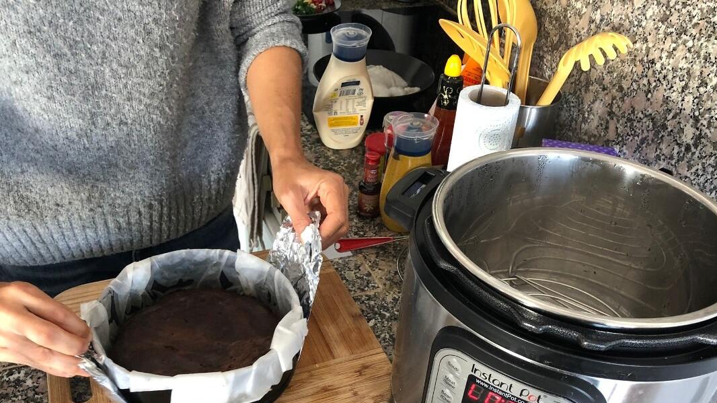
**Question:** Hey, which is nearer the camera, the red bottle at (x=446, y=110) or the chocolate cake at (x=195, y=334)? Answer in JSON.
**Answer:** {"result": "chocolate cake"}

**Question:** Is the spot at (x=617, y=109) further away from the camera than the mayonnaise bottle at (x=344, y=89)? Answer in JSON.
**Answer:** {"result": false}

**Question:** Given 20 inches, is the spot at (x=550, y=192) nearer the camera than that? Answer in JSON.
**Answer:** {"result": false}

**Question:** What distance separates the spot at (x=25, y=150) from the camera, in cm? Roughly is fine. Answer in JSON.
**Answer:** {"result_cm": 102}

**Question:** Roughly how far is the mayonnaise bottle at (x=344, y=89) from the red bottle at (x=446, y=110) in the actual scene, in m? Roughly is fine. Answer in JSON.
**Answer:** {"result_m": 0.23}

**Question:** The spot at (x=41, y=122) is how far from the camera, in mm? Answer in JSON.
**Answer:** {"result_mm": 1007}

